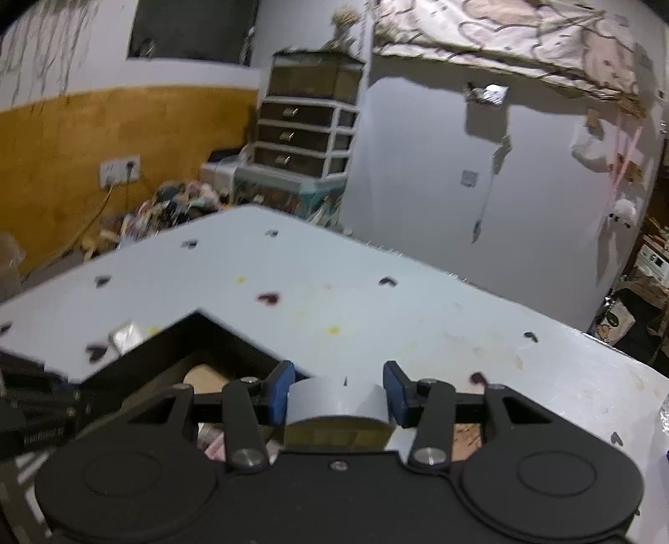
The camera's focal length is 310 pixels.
Prompt: Need depth of the spot at pixel (281, 92) from the camera.
[1] 2000 mm [2] 984 mm
Response: 2

Prompt: The spot at pixel (514, 352) vs the spot at pixel (349, 184), which is nearer the lens?
[1] the spot at pixel (514, 352) [2] the spot at pixel (349, 184)
Response: 1

Prompt: For this image, determine the depth of the spot at pixel (437, 148).
[1] 4296 mm [2] 8904 mm [3] 2073 mm [4] 1000 mm
Response: 4

Prompt: From the camera's point of view, is the spot at pixel (516, 227) more than 600 mm away?
[1] No [2] Yes
Response: 2

Prompt: Of the spot at pixel (266, 55) and the spot at pixel (110, 147), which sits deeper in the scene?
[1] the spot at pixel (266, 55) [2] the spot at pixel (110, 147)
Response: 1

Prompt: Distance of the spot at pixel (514, 352) relative to the spot at pixel (281, 92)?
[1] 739 mm [2] 1127 mm
Response: 2

